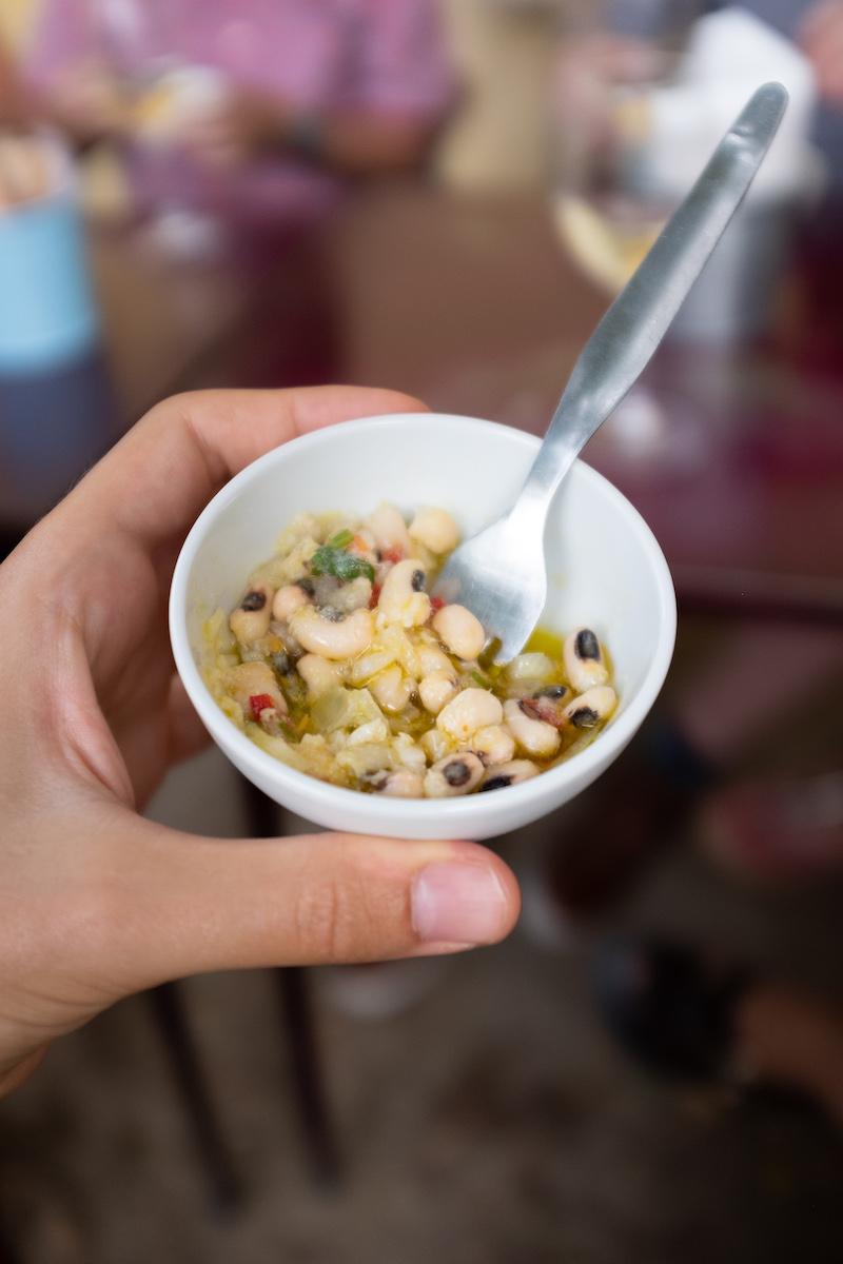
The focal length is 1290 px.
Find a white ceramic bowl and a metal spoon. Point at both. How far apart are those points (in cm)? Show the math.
White ceramic bowl: pixel (473, 493), depth ~ 24.9 cm
Metal spoon: pixel (604, 381), depth ~ 22.9 cm
Difference in the image plane ~ 2.9 cm
Depth difference = 24.9 - 22.9 = 2.0 cm
Distance = sqrt(difference in the image plane**2 + depth difference**2) = sqrt(2.9**2 + 2.0**2) = 3.5 cm
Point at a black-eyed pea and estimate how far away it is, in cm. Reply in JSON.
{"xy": [333, 632], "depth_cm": 22.4}
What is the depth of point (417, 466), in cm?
24.7
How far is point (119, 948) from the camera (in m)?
0.19
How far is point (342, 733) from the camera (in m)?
0.22
